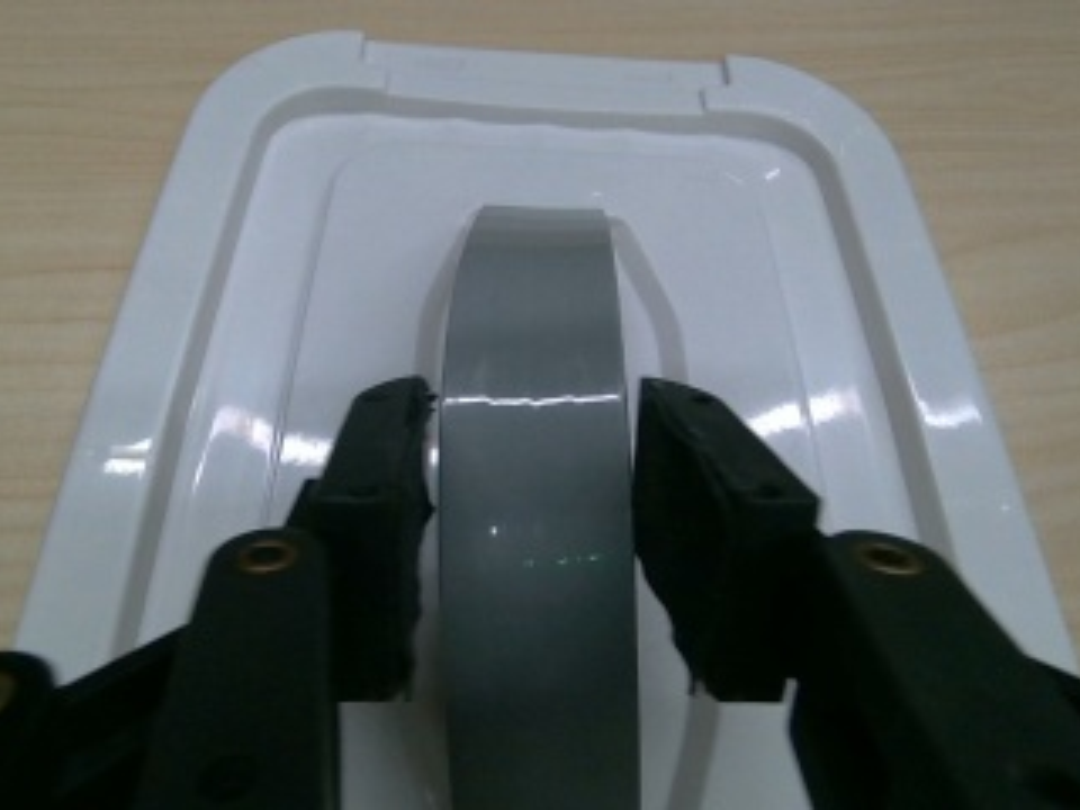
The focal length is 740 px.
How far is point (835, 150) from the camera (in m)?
0.18
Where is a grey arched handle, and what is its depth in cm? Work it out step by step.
Location: (531, 318)
Edge pixels: (439, 512), (628, 507)
Span in pixels = sqrt((628 - 439)**2 + (512 - 507)**2) = 189 px
Actual span ~ 2.3 cm
Depth = focal length * actual span / span in pixels = 740 * 2.3 / 189 = 9.0 cm
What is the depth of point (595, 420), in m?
0.09
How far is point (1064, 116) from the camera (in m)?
0.20
